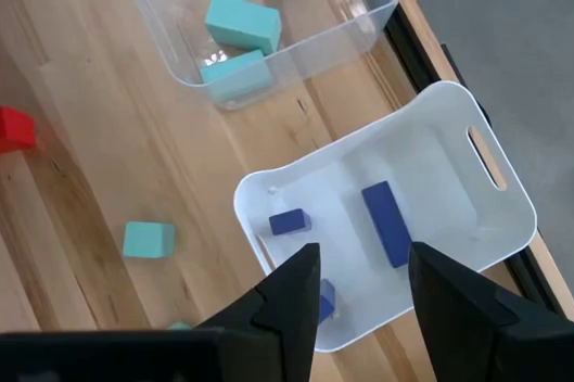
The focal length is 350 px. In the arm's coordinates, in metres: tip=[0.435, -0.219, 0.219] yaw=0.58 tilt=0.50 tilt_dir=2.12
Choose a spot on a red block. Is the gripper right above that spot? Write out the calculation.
Red block: pixel (7, 124)
Where the gripper would land: (342, 250)
Error right in the image ≈ -0.290 m
Error up in the image ≈ 0.106 m
Image right, in the arm's axes = (cos(yaw), sin(yaw)) = (cos(0.58), sin(0.58)) = (0.836, 0.548)
Image up, in the arm's axes = (-sin(yaw), cos(yaw)) = (-0.548, 0.836)
Move = error right · image right + error up · image up = -0.290 · (0.836, 0.548) + 0.106 · (-0.548, 0.836) = (-0.301, -0.070) m
New position = tip + move = (0.435, -0.219) + (-0.301, -0.070) = (0.134, -0.289) m
Length of the move = √((-0.301)² + (-0.070)²) = 0.309 m
Lined up (within 0.02 m)? 0.309 ≥ 0.02, so no
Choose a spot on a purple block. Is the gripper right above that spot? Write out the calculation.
Purple block: pixel (378, 196)
Where the gripper would land: (342, 250)
Error right in the image ≈ 0.031 m
Error up in the image ≈ 0.049 m
Image right, in the arm's axes = (cos(yaw), sin(yaw)) = (cos(0.58), sin(0.58)) = (0.836, 0.548)
Image up, in the arm's axes = (-sin(yaw), cos(yaw)) = (-0.548, 0.836)
Move = error right · image right + error up · image up = 0.031 · (0.836, 0.548) + 0.049 · (-0.548, 0.836) = (-0.001, 0.058) m
New position = tip + move = (0.435, -0.219) + (-0.001, 0.058) = (0.434, -0.161) m
Length of the move = √((-0.001)² + 0.058²) = 0.058 m
Lined up (within 0.02 m)? 0.058 ≥ 0.02, so no
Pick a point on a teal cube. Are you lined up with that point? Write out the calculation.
Teal cube: pixel (149, 237)
Where the gripper would land: (342, 250)
Error right in the image ≈ -0.165 m
Error up in the image ≈ 0.011 m
Image right, in the arm's axes = (cos(yaw), sin(yaw)) = (cos(0.58), sin(0.58)) = (0.836, 0.548)
Image up, in the arm's axes = (-sin(yaw), cos(yaw)) = (-0.548, 0.836)
Move = error right · image right + error up · image up = -0.165 · (0.836, 0.548) + 0.011 · (-0.548, 0.836) = (-0.144, -0.081) m
New position = tip + move = (0.435, -0.219) + (-0.144, -0.081) = (0.291, -0.300) m
Length of the move = √((-0.144)² + (-0.081)²) = 0.165 m
Lined up (within 0.02 m)? 0.165 ≥ 0.02, so no
